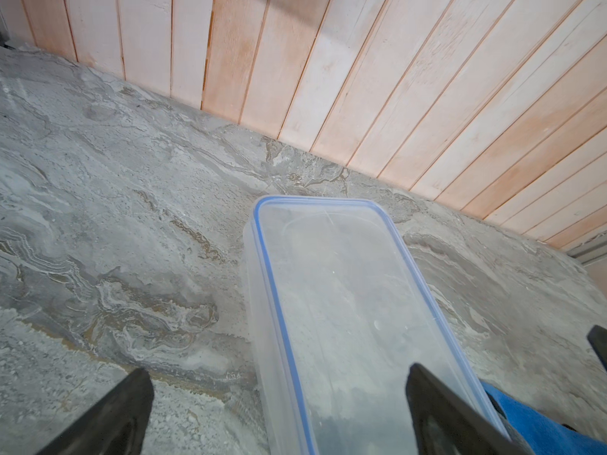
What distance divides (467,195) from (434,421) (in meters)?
0.570

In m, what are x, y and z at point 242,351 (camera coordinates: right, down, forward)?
(-0.056, 0.104, 0.222)

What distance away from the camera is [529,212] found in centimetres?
59.2

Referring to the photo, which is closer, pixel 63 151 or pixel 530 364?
pixel 63 151

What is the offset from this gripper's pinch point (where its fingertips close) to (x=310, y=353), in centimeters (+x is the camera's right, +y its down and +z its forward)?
(1.4, 6.2, 15.4)

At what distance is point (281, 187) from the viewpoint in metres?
0.360

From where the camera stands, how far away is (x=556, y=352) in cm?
40.9

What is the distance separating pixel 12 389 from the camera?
14.8cm

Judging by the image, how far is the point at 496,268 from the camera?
472mm

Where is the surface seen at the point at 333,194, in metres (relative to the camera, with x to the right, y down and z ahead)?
(0.044, -0.047, 0.399)

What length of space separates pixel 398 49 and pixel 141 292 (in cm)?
42.4

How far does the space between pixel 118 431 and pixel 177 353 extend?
15.0 cm

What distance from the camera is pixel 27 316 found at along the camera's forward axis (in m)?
0.170

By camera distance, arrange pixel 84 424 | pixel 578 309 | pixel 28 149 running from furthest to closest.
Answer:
pixel 578 309 > pixel 28 149 > pixel 84 424

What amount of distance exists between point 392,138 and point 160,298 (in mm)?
428

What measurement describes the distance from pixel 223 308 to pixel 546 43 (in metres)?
0.520

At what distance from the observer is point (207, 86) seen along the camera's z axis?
0.380 meters

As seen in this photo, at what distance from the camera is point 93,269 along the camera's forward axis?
0.206 metres

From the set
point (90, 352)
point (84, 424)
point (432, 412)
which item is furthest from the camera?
point (90, 352)

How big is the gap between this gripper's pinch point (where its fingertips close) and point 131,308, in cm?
17.5

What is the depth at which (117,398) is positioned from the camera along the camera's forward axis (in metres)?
0.068

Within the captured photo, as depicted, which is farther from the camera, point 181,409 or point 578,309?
point 578,309

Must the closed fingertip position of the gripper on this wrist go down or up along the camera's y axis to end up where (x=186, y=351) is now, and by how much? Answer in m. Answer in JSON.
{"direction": "down", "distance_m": 0.045}

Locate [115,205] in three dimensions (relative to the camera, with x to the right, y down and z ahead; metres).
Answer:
(-0.194, -0.021, 0.245)

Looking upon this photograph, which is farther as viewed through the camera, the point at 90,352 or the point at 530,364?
the point at 530,364

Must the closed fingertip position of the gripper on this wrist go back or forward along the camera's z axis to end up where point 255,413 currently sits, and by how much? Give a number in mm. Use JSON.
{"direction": "forward", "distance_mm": 107}

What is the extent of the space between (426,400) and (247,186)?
29.3cm
